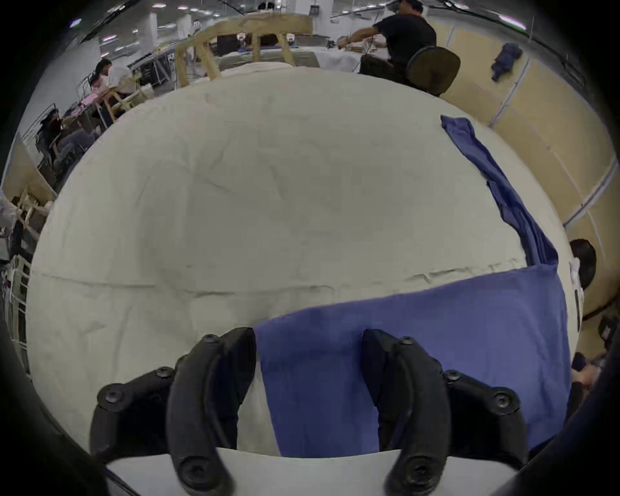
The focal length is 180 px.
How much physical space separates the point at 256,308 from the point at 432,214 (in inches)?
5.64

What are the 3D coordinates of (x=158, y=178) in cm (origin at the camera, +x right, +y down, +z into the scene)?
(-14.0, -6.5, 12.3)

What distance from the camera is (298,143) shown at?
0.492ft

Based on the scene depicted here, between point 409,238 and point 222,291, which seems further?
point 409,238

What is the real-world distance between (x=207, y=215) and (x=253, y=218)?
0.03 metres

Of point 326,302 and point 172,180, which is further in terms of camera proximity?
point 172,180

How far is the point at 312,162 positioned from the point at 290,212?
0.180ft

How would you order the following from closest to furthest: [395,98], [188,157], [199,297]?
1. [199,297]
2. [188,157]
3. [395,98]

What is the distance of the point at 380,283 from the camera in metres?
0.10

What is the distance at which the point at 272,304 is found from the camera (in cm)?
8.8

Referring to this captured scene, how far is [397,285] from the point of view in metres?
0.10

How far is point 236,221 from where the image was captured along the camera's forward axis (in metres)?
0.11

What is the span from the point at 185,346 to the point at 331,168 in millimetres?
155

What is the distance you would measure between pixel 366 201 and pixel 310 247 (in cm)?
5.6

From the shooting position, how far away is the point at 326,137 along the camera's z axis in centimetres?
15.9

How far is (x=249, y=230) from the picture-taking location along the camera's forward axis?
106mm

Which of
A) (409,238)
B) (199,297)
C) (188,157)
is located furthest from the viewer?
(188,157)

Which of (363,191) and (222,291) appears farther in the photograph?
(363,191)

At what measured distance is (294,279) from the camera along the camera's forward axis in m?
0.10

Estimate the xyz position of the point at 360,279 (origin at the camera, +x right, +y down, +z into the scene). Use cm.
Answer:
(2.8, 1.7, 9.8)

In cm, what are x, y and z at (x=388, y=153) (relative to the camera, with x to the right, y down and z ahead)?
(7.8, -9.4, 15.7)

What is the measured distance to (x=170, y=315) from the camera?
0.257ft

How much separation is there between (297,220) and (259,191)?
36 mm
